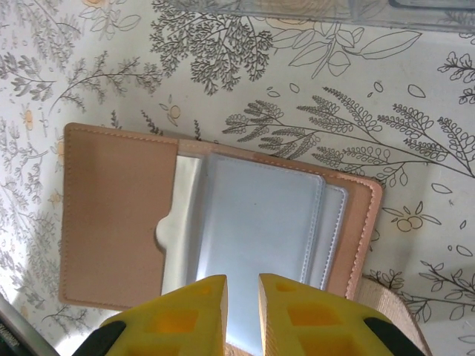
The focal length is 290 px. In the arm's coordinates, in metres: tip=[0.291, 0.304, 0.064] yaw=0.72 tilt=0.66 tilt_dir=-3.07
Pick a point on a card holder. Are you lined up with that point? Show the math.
Card holder: pixel (260, 223)
Going straight down, the gripper lands at: (296, 249)
Offset right in the image ≈ -0.018 m
Offset up in the image ≈ 0.011 m
Image right, in the arm's axes = (cos(yaw), sin(yaw)) = (cos(0.72), sin(0.72)) = (0.752, 0.659)
Image up, in the arm's axes = (-sin(yaw), cos(yaw)) = (-0.659, 0.752)
Move = offset right * image right + offset up * image up = -0.018 * (0.752, 0.659) + 0.011 * (-0.659, 0.752) = (-0.021, -0.004) m
Goal = tip + move = (0.291, 0.304) + (-0.021, -0.004) = (0.270, 0.300) m
Length of the move = sqrt((-0.021)^2 + (-0.004)^2) = 0.021 m
Lined up (within 0.02 m)? 0.021 >= 0.02, so no
